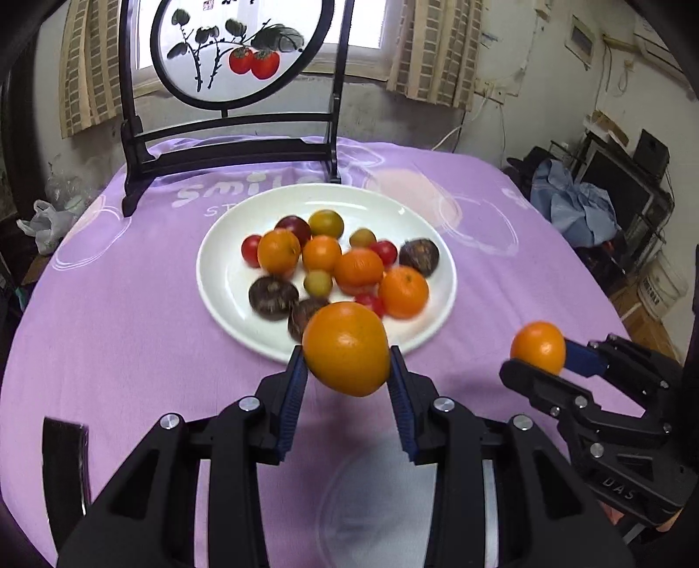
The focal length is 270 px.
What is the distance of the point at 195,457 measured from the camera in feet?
0.209

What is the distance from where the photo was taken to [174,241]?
277mm

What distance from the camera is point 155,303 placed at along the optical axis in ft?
0.723

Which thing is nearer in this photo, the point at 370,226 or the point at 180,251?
the point at 180,251

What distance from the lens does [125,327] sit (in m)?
0.195

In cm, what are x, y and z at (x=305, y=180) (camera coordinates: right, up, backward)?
(-6.2, 16.7, -39.4)

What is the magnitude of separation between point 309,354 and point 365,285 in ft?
0.437

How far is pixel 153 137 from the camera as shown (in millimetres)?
299

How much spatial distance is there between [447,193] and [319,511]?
0.460 meters

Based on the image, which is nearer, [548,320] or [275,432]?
[275,432]

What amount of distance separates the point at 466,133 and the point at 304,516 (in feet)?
4.346

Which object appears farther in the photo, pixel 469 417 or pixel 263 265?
pixel 263 265

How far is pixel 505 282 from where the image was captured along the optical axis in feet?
0.983

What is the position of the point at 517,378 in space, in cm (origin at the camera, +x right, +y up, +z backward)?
(8.8, -4.6, -11.2)

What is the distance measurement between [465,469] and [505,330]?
0.822 feet

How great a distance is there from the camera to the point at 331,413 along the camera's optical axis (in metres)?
0.185

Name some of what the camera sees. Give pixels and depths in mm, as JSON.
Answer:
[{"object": "white plate", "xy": [219, 302], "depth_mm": 209}]

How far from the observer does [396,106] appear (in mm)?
883
